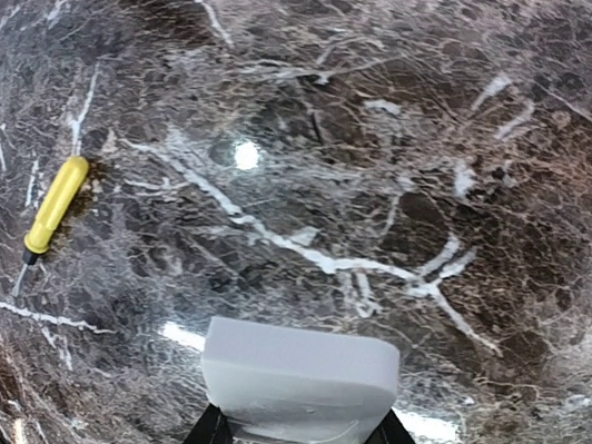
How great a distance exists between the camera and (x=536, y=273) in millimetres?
139

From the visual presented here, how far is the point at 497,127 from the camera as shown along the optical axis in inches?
5.62

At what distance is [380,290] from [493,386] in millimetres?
71

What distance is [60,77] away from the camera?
0.234 meters

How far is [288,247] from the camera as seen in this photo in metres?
0.177

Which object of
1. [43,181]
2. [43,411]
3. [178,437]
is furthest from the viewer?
[43,411]

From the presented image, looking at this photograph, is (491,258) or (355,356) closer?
(355,356)

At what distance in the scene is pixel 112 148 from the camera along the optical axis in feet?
0.703

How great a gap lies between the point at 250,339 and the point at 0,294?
34.6cm

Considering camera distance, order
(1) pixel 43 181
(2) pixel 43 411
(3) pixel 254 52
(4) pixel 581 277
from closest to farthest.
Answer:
(4) pixel 581 277 < (3) pixel 254 52 < (1) pixel 43 181 < (2) pixel 43 411

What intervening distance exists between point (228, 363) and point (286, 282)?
0.380 feet

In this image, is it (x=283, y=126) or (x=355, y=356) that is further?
(x=283, y=126)

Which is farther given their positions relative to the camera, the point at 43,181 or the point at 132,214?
the point at 43,181

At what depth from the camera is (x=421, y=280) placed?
15.7 cm

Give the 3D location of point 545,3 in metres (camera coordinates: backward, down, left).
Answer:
(-0.129, -0.100, -0.114)

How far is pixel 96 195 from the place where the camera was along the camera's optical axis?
0.725ft

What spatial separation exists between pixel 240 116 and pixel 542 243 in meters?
0.152

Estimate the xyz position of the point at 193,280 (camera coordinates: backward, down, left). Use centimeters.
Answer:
(-19.6, 3.1, 5.5)

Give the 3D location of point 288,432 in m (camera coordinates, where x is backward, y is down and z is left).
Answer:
(-0.081, 0.050, 0.002)

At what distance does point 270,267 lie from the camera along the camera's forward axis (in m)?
0.181

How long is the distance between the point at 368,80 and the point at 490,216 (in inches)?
3.12

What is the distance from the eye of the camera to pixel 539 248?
5.46 inches

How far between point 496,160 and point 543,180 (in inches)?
0.89
